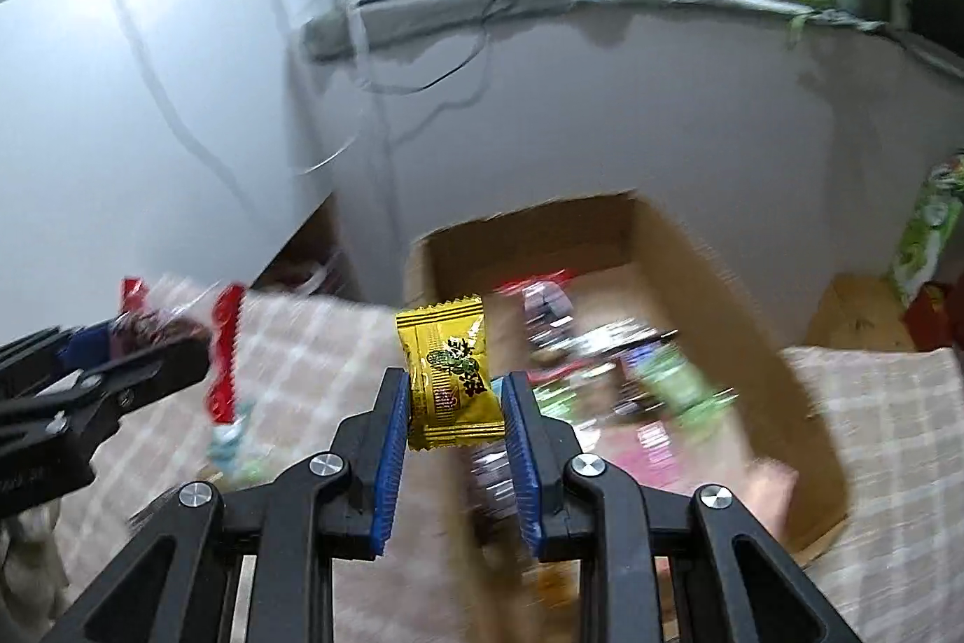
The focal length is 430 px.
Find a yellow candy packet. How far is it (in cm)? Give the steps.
Pixel: (453, 408)
Edges: (440, 304), (457, 443)
Span in the image = sqrt((457 - 440)^2 + (443 - 304)^2) = 140 px
Actual span ≈ 4.3 cm
Depth = focal length * actual span / span in the image = 430 * 4.3 / 140 = 13.2 cm
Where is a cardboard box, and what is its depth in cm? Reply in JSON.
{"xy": [636, 265], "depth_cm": 30.5}
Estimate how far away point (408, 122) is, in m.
0.659
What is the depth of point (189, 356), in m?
0.132
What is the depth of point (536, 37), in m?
0.514
